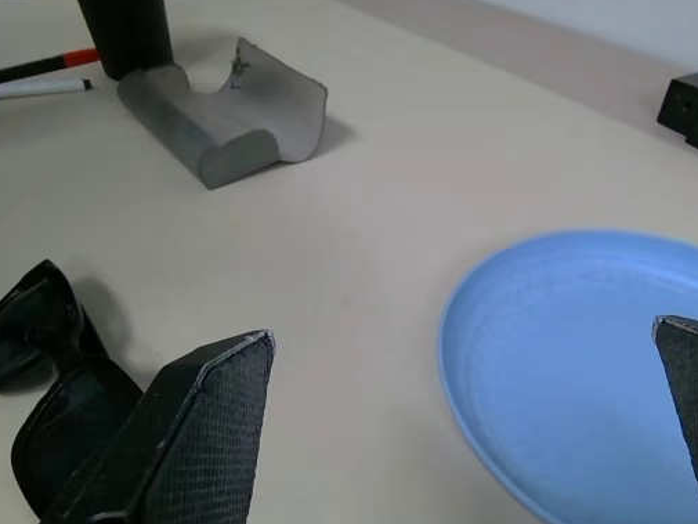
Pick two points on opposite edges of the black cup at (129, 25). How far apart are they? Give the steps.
Real size ≈ 6.1 cm
Edges: (90, 32), (165, 20)
Size in pixels = sqrt((165 - 90)^2 + (32 - 20)^2) = 76 px
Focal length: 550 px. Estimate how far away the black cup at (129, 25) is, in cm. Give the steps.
Distance = focal length * real size / size in pixels = 550 * 6.1 / 76 = 44.1 cm
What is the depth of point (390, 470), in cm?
21.2
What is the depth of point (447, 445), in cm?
22.2
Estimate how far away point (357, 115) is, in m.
0.456
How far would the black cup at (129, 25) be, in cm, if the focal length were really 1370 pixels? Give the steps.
Distance = focal length * real size / size in pixels = 1370 * 6.1 / 76 = 110.0 cm
